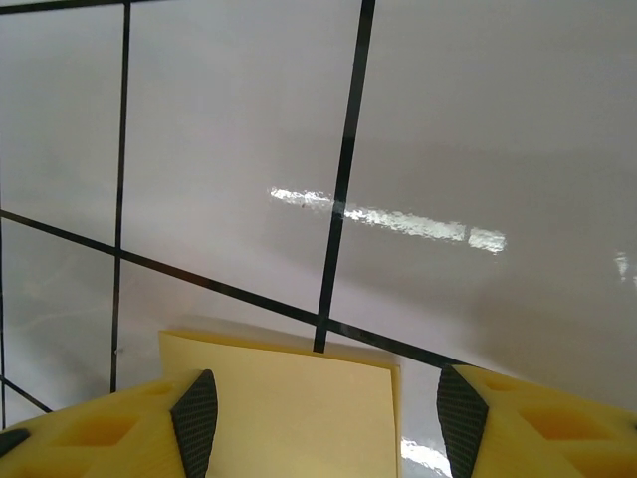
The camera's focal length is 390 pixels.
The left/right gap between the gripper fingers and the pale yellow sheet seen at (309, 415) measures 0.5 centimetres left.
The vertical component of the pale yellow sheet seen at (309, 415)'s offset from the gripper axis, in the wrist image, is 3.6 centimetres down.
